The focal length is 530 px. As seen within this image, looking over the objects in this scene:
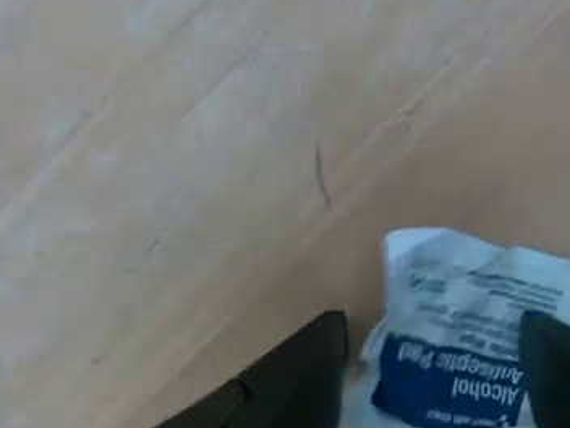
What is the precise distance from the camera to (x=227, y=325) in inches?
4.11

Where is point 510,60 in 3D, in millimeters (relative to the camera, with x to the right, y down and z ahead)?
(41, -28, 92)

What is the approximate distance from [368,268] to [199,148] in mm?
38

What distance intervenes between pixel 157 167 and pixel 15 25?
33mm

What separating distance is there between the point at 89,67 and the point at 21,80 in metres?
0.012

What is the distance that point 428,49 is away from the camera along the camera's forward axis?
0.093 metres

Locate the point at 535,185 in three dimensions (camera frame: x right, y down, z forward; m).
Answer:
(0.048, -0.006, 0.094)

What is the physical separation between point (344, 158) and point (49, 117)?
0.052m

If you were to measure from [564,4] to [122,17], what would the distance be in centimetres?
7.8

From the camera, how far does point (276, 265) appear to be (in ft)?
0.333

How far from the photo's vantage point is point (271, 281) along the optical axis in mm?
102

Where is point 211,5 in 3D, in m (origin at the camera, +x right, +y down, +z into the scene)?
(-0.012, -0.036, 0.095)

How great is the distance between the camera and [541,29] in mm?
90

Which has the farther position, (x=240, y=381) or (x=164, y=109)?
(x=164, y=109)

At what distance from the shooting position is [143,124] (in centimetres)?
10.0

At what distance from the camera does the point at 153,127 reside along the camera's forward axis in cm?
10.0

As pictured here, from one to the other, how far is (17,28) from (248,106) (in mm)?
41

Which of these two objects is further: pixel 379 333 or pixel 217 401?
pixel 379 333

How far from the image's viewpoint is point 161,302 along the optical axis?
0.344 ft

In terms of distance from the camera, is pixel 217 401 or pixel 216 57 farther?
pixel 216 57

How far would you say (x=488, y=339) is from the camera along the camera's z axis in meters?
0.098
